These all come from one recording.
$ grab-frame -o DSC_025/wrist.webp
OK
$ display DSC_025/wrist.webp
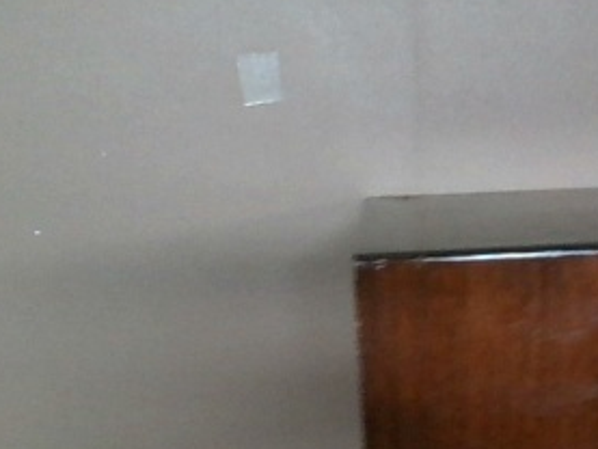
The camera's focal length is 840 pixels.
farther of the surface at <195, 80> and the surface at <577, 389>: the surface at <195, 80>
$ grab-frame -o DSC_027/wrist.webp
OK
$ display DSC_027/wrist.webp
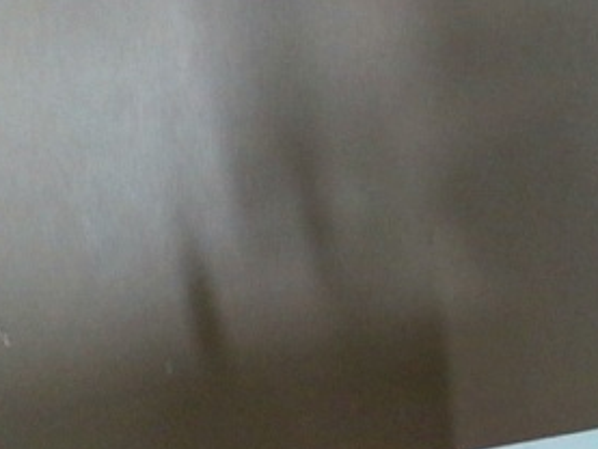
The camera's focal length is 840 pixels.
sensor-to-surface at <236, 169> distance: 28 centimeters
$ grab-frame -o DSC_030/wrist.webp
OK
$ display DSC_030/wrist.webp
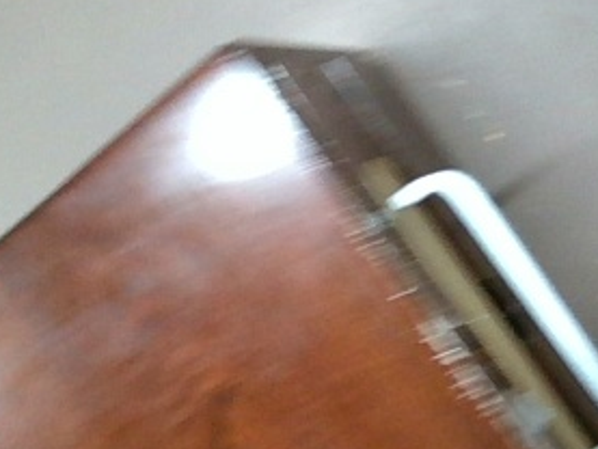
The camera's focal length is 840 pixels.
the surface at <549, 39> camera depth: 50 centimeters
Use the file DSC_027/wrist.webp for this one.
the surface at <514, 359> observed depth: 29 centimeters
